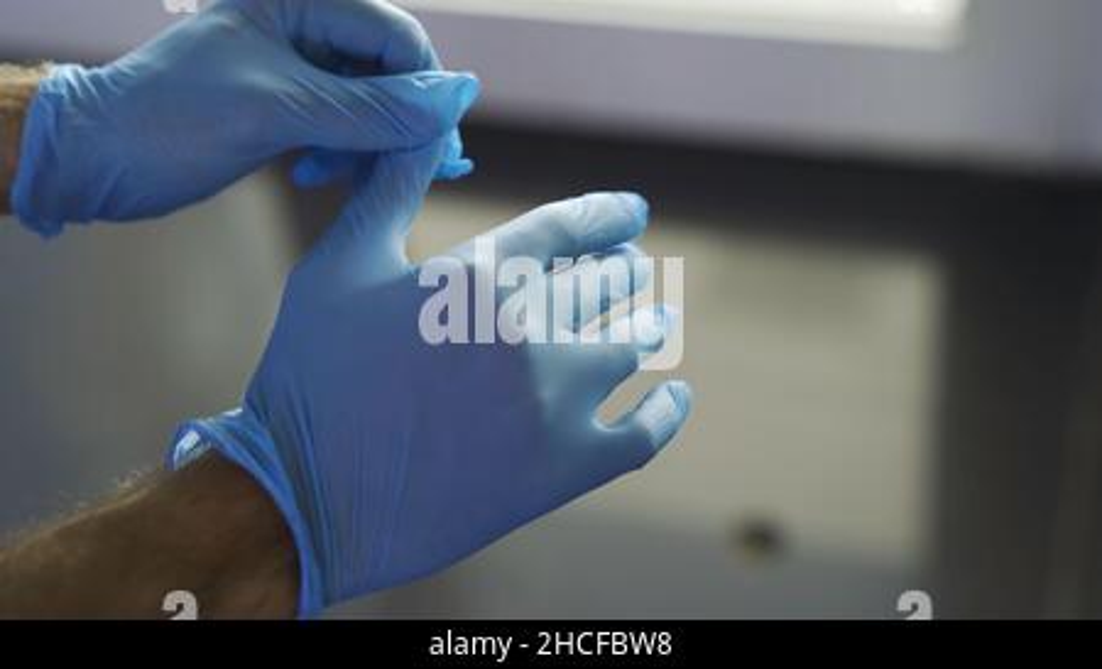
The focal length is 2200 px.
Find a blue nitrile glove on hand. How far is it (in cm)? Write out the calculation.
Pixel: (427, 408)
Opposite edges: (172, 461), (642, 280)
Span in pixels = √((642 − 172)² + (461 − 280)²) = 504 px
True span ≈ 20.5 cm
Distance from the camera = focal length × true span / span in pixels = 2200 × 20.5 / 504 = 89.5 cm
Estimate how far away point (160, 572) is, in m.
0.89
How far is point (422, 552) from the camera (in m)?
0.90
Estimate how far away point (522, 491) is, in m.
0.90
